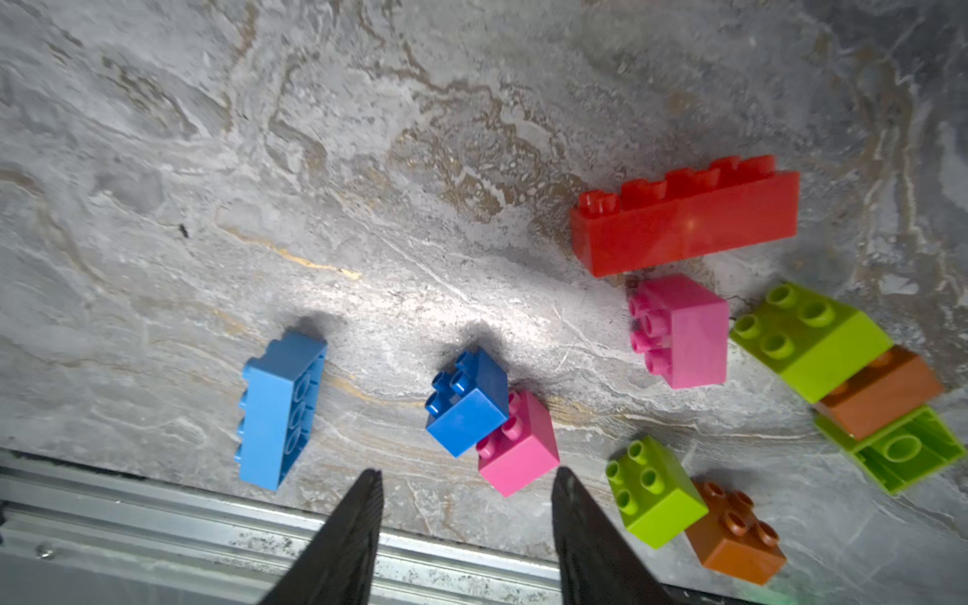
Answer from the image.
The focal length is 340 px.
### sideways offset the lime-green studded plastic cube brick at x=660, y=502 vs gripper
right: 8.3 cm

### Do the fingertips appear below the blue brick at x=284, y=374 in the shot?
yes

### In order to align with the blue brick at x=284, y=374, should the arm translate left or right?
left

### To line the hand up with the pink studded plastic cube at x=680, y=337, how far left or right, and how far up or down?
right: 7.6 cm and up: 2.1 cm

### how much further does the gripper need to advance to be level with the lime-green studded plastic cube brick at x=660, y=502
3.3 cm

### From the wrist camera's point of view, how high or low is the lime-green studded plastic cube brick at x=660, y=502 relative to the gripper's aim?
down: 5.5 cm

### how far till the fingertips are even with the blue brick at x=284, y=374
5.2 cm

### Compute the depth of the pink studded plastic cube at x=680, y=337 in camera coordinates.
12.3 cm

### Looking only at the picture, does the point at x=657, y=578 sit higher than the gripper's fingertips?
no

